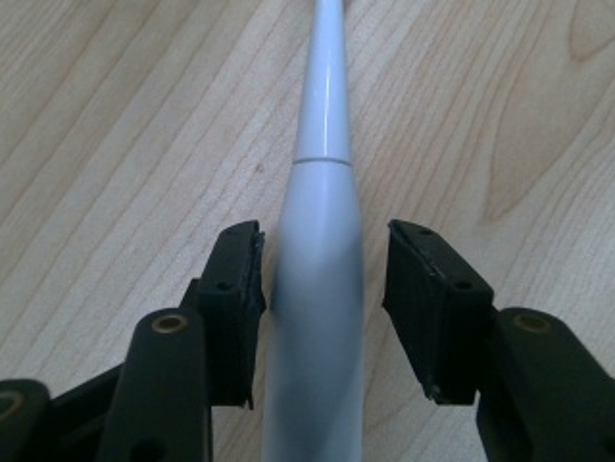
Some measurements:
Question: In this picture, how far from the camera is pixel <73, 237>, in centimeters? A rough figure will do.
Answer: approx. 12 centimetres

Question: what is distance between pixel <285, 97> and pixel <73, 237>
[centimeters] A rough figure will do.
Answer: approx. 8 centimetres

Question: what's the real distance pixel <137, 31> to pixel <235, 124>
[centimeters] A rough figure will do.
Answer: approx. 4 centimetres

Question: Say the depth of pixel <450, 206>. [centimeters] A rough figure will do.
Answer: approx. 13 centimetres

